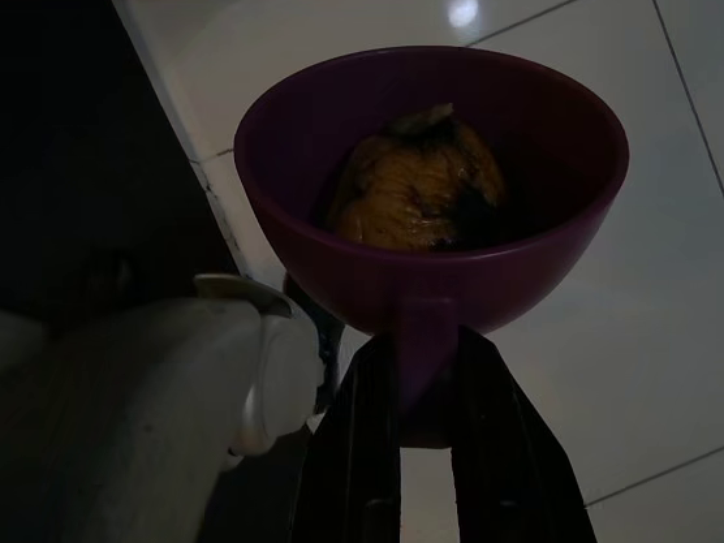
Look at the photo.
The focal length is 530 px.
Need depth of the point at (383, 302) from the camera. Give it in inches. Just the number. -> 4.0
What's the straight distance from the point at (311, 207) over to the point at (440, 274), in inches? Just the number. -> 3.2
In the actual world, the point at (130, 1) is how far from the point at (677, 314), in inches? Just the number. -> 29.3
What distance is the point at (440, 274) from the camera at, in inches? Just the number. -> 3.5
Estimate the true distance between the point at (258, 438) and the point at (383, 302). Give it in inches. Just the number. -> 7.6
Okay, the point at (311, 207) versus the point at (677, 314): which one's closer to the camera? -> point at (311, 207)
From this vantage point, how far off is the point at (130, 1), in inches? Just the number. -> 22.3
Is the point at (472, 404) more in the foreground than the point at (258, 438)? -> Yes
